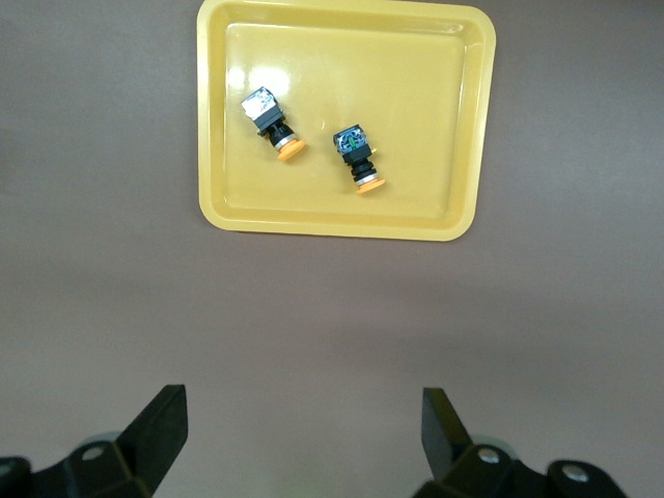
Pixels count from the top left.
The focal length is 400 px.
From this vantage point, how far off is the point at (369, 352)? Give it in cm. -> 55.0
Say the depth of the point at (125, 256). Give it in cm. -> 51.8
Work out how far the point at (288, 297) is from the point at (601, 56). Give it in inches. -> 19.2
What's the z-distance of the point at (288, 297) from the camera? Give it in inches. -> 21.0
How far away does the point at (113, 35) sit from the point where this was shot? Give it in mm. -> 465
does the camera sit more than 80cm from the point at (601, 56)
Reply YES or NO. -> NO
